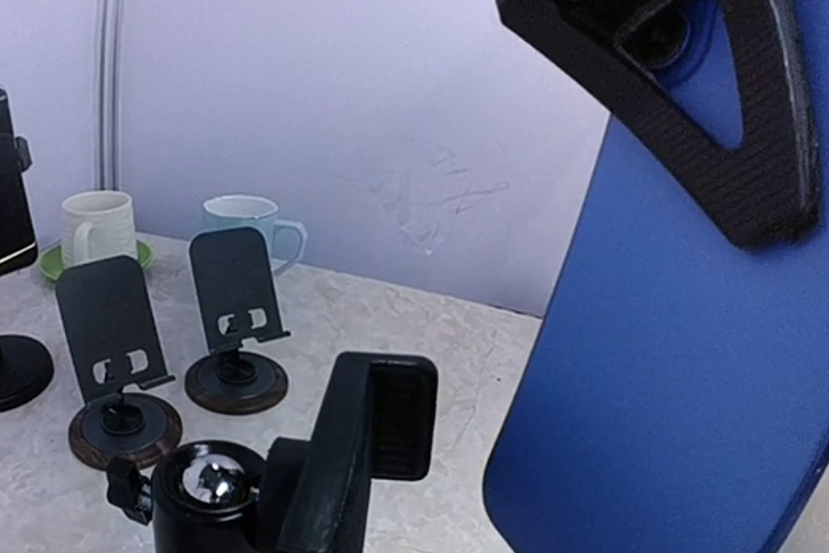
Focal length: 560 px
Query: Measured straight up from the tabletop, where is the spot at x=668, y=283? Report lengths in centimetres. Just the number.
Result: 26.7
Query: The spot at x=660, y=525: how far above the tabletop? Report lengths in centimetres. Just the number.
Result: 23.3
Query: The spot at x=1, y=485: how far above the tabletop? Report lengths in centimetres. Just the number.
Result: 0.0
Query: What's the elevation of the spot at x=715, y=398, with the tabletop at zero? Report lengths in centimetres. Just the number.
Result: 25.6
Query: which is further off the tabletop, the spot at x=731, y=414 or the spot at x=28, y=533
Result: spot at x=731, y=414
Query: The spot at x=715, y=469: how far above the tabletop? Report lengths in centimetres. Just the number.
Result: 24.7
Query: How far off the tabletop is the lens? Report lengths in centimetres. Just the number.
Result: 29.5
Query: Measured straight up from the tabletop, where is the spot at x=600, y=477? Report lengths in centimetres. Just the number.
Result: 22.9
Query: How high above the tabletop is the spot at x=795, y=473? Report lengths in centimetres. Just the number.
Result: 25.6
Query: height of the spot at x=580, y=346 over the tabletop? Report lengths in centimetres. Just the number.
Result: 24.5
